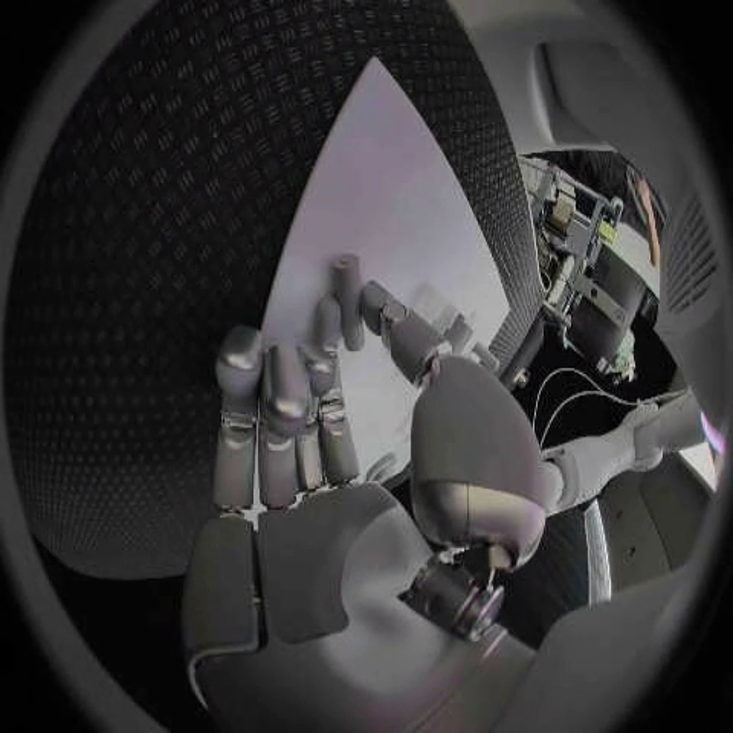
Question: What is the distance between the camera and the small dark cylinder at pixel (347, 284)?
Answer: Looks like 11.1 cm.

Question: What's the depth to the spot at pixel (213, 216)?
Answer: 6.6 cm.

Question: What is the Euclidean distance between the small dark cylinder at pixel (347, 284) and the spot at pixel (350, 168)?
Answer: About 5.0 cm.

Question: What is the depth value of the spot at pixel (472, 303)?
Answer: Its depth is about 21.7 cm.

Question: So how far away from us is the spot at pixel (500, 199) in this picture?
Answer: Estimated at 15.4 cm.

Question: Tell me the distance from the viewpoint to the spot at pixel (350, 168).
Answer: Roughly 8.3 cm from the viewpoint.

